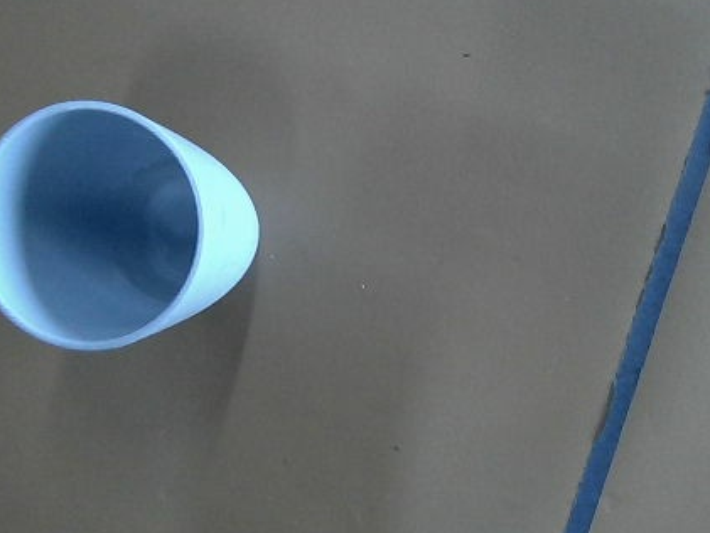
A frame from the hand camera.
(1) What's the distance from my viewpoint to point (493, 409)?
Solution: It's about 34.1 centimetres away.
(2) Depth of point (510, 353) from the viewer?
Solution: Looks like 33.9 centimetres.
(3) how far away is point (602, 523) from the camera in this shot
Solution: Around 33.5 centimetres.
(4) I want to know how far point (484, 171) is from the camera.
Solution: About 33.8 centimetres from the camera.
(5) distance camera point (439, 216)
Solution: I'd say 34.2 centimetres.
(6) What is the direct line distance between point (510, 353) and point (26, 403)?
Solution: They're about 22.4 centimetres apart.
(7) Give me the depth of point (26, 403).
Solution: Approximately 37.4 centimetres.
